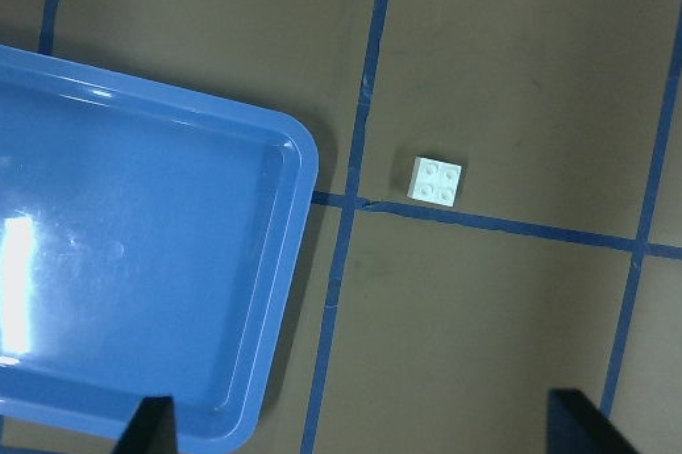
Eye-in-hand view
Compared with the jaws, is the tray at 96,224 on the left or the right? left
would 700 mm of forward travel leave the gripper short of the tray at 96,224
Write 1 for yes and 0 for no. 0
